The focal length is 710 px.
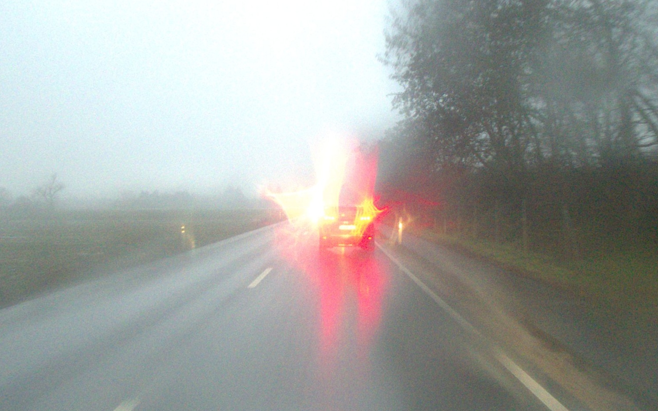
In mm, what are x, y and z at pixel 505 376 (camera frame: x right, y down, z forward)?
(1643, 1516, 6514)

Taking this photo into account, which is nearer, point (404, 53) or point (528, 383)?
point (528, 383)

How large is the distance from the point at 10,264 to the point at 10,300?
2084 cm

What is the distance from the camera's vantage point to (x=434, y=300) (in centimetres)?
1189

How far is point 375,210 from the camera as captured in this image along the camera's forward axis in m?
21.2

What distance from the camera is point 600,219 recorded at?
20925mm

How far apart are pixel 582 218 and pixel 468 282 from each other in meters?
10.6

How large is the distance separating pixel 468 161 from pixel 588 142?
1459 centimetres

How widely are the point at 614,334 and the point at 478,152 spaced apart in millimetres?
29543

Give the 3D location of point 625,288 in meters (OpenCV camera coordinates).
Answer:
(6.00, 1.61, 14.07)

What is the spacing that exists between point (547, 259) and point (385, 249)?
5.83 meters

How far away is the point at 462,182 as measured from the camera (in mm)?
53324

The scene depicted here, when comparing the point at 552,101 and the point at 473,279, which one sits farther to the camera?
the point at 552,101

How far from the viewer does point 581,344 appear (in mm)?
8753

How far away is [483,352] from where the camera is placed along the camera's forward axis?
739cm

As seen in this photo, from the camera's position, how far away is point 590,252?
21.2 meters

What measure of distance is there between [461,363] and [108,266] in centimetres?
1398

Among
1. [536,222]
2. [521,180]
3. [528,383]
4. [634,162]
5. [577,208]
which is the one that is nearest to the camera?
[528,383]

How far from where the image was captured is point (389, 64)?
2337 cm

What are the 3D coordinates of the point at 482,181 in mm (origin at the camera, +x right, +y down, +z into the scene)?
(8734, -1334, 39966)

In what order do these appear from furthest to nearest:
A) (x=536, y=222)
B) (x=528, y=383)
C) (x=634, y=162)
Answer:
(x=536, y=222) → (x=634, y=162) → (x=528, y=383)

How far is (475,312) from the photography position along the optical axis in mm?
11137

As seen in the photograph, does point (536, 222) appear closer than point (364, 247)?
No
